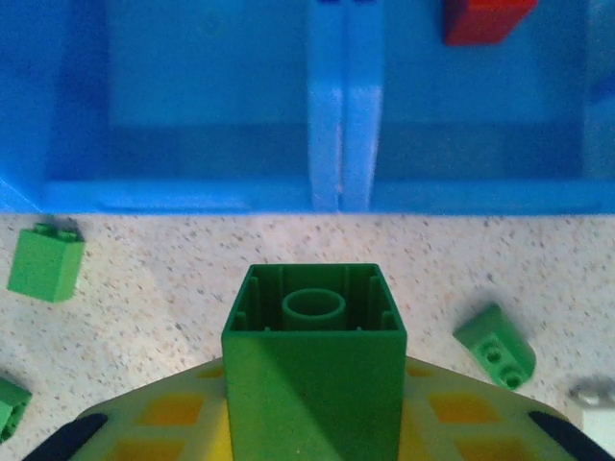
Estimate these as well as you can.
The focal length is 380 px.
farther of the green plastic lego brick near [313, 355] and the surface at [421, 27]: the surface at [421, 27]
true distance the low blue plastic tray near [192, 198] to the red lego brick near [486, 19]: 0.172 metres
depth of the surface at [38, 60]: 0.172 metres
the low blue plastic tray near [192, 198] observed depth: 0.175 metres
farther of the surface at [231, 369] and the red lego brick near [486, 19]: the red lego brick near [486, 19]
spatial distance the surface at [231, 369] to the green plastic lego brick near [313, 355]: 0.015 metres
